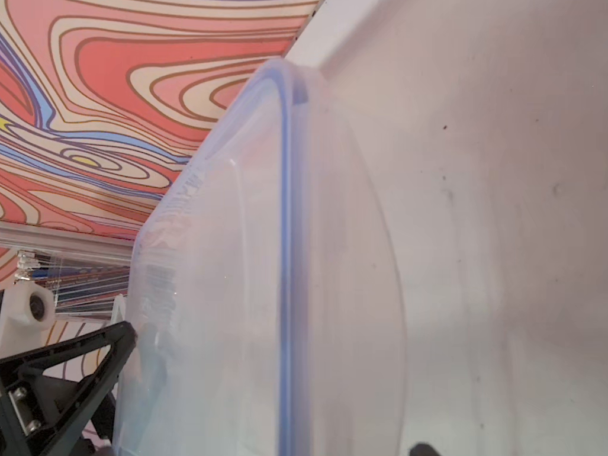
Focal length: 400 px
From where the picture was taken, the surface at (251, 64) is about 382 millimetres away.
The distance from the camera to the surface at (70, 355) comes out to 241 millimetres.
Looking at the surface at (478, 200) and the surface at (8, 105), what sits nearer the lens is the surface at (478, 200).
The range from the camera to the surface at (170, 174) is 546 millimetres.
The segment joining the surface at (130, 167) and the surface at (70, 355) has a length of 336 millimetres.
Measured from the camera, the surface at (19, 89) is 391 millimetres away.
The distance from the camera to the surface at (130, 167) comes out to 526 millimetres.
